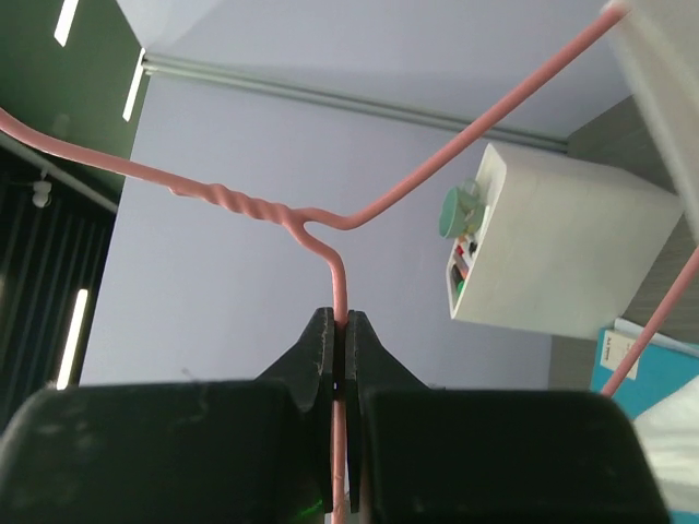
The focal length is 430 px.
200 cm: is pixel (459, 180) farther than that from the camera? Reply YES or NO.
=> NO
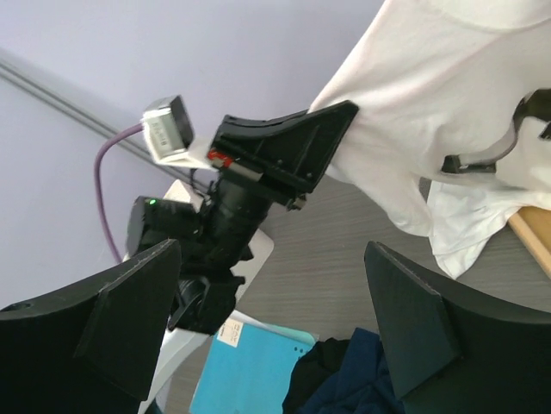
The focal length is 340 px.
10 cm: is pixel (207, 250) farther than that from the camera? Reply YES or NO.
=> YES
